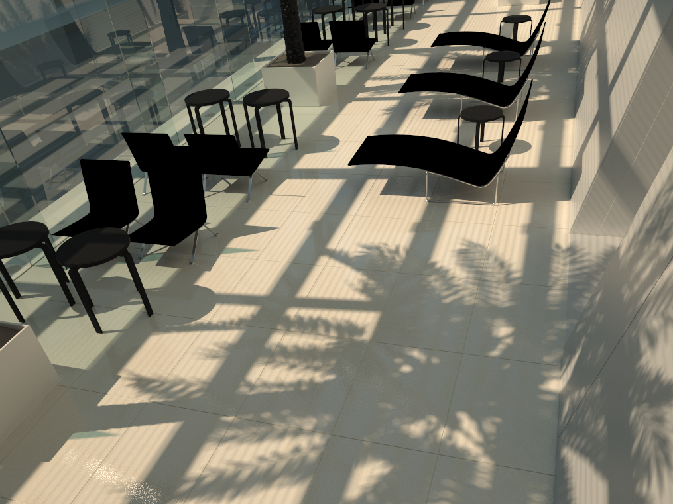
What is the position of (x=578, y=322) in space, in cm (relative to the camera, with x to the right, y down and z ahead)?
(193, 56, 457)

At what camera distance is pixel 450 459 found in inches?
155

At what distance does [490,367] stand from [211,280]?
3127 millimetres

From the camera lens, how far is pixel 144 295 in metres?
5.71

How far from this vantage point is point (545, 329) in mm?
5058

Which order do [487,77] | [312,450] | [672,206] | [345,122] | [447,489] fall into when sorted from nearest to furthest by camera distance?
[672,206], [447,489], [312,450], [345,122], [487,77]

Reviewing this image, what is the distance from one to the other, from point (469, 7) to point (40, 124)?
12.3 metres

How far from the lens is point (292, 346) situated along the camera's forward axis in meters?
5.19

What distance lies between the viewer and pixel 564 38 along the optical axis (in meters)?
12.8

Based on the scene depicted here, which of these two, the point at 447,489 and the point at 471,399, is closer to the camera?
the point at 447,489

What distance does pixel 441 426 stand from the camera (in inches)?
166

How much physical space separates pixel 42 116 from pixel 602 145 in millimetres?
6205

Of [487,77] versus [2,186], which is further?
[487,77]

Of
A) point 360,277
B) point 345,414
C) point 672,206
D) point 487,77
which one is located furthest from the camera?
point 487,77

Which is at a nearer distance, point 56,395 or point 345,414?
point 345,414

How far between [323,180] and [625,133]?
379 cm

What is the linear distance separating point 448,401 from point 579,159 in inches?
169

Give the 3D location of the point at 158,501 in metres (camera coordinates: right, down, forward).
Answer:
(-1.27, 1.75, 3.86)

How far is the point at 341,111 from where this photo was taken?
10459 mm

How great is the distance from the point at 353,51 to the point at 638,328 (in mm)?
10339

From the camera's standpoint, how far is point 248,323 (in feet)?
18.2

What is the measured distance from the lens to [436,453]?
399cm

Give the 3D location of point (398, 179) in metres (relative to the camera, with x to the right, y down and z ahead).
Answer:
(0.82, -0.94, 7.97)
